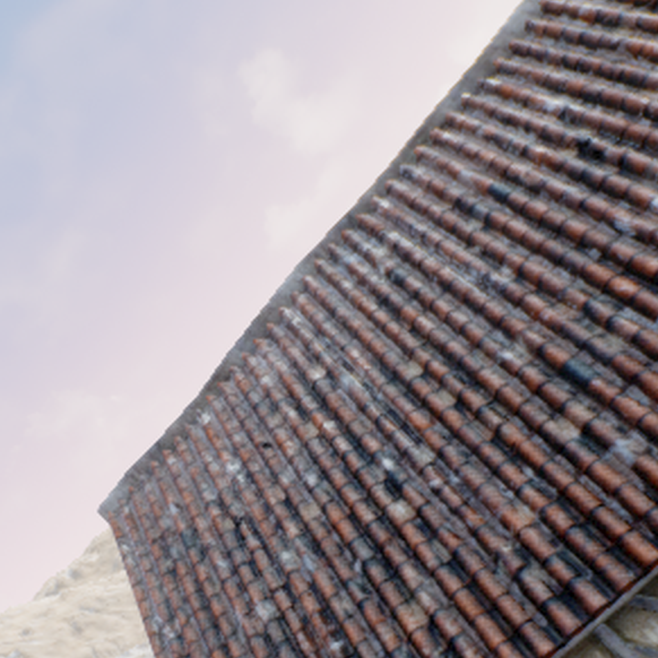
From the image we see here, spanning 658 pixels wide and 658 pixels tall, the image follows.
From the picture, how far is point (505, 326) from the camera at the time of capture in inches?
211

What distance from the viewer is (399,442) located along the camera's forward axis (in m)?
5.37

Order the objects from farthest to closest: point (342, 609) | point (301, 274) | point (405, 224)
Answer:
point (301, 274) > point (405, 224) > point (342, 609)

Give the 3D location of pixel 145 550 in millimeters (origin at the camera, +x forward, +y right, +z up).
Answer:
(6679, -1797, -2162)

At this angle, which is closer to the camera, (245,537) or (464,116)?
(245,537)

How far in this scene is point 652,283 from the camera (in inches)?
193

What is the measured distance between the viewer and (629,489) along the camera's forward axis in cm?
417

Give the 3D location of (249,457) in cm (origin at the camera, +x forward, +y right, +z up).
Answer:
(638, -72, -117)

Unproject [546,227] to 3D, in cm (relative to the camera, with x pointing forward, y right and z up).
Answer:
(570, 153, 67)

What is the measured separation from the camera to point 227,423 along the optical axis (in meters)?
6.84

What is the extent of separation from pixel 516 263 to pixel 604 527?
2.16 m

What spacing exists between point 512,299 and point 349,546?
6.93 ft

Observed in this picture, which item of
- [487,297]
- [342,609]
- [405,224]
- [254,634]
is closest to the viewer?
[342,609]

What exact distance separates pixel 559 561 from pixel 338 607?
1.58 meters

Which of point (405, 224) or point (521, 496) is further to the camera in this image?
point (405, 224)

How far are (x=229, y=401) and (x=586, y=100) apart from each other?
3.79 metres

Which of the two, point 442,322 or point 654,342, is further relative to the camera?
point 442,322

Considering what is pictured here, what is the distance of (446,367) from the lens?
5.53 m

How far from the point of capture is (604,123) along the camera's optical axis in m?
5.84

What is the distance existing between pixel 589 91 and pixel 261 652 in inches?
192

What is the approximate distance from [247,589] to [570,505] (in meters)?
2.60

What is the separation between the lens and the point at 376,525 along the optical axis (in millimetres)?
5104

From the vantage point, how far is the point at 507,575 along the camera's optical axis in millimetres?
4340
